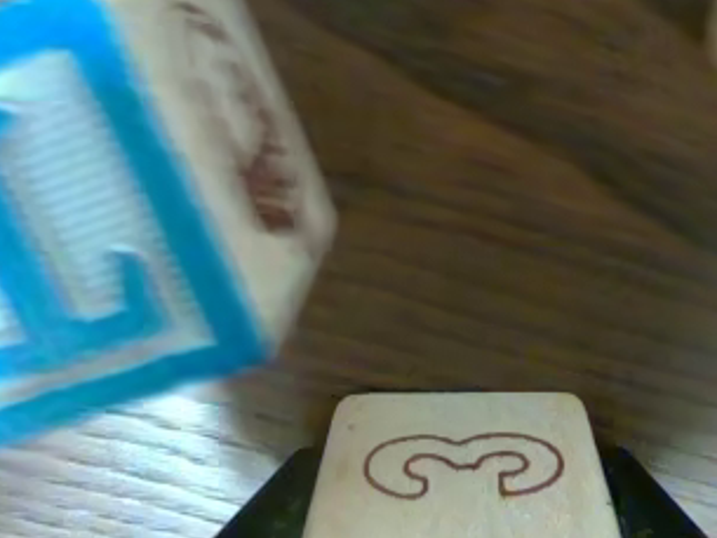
Of pixel (363, 398) and pixel (316, 536), the more distant from the viewpoint is pixel (363, 398).
Pixel (316, 536) and pixel (363, 398) sit about 2 cm from each other.
As the crow flies, pixel (370, 518) to pixel (405, 341) is 2 cm.
From the viewpoint of this photo, pixel (370, 518) is 7 cm away.
As far as I can tell, pixel (405, 341) is 9 cm from the camera.
As far as I can tell, pixel (664, 210) is 8 cm from the camera.
The distance between the lens and pixel (325, 461) is 8 cm.
